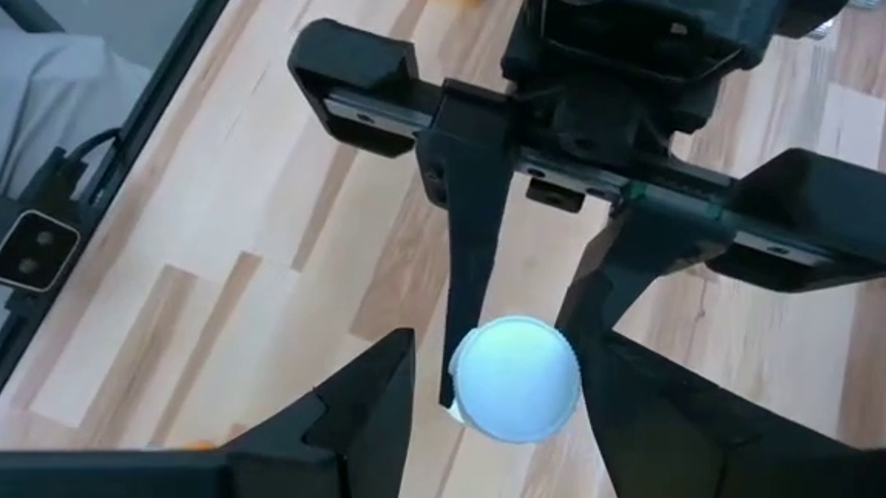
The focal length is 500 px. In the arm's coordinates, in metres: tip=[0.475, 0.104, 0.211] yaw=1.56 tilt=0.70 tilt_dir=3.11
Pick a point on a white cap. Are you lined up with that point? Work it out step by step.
White cap: at (513, 363)
Going straight down, the gripper lands at: (501, 347)
Gap right in the image ≈ 0.002 m
Gap up in the image ≈ -0.004 m
Image right, in the arm's axes = (cos(yaw), sin(yaw)) = (cos(1.56), sin(1.56)) = (0.011, 1.000)
Image up, in the arm's axes = (-sin(yaw), cos(yaw)) = (-1.000, 0.011)
Move = gap right * image right + gap up * image up = 0.002 * (0.011, 1.000) + (-0.004) * (-1.000, 0.011) = (0.004, 0.002) m
Target = tip + move = (0.475, 0.104) + (0.004, 0.002) = (0.479, 0.106) m
Distance to move = sqrt(0.004^2 + 0.002^2) = 0.004 m
Lined up (within 0.02 m)? 0.004 < 0.02, so yes
